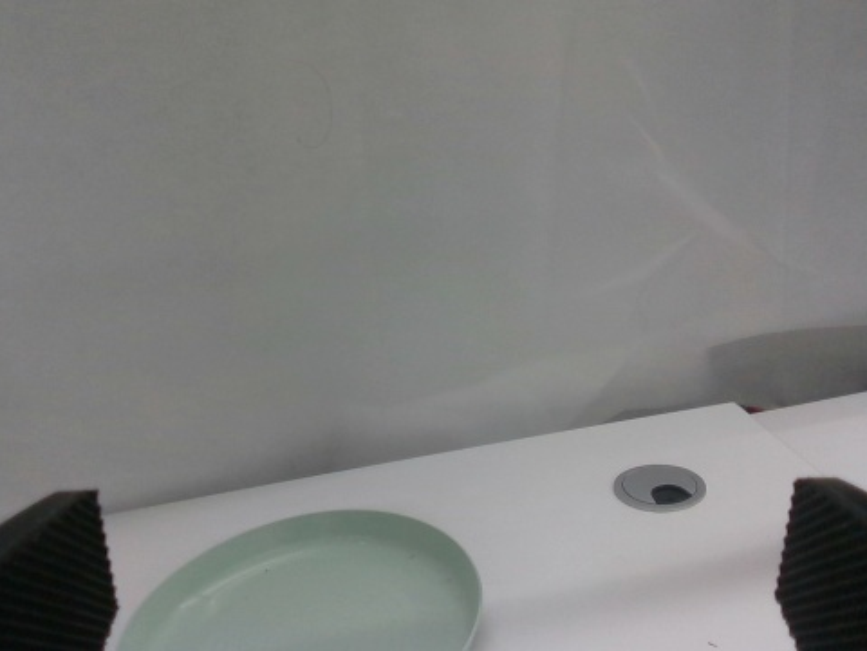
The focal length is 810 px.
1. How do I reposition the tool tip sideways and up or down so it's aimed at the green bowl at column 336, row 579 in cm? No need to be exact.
5 cm to the left and 22 cm down
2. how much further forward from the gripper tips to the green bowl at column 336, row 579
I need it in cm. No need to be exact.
~29 cm
